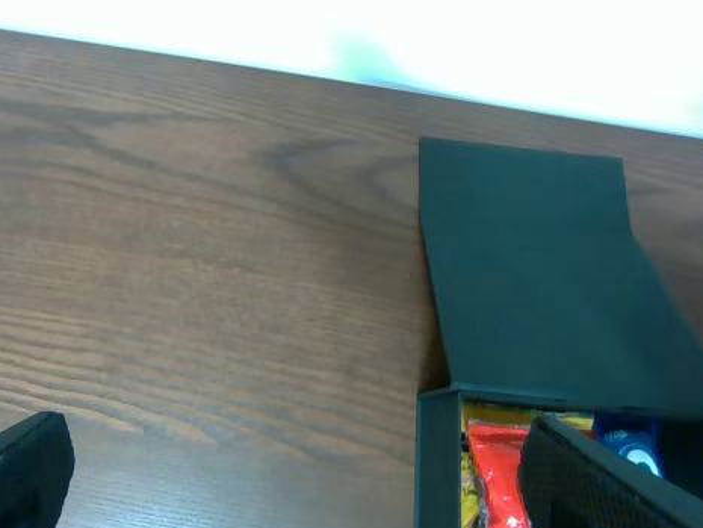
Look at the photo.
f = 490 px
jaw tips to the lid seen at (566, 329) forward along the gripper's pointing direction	9.4 in
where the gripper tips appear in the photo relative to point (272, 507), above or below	above
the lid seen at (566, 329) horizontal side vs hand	right
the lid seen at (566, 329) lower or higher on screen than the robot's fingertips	higher
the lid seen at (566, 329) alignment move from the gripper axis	right: 8.1 in, down: 5.2 in
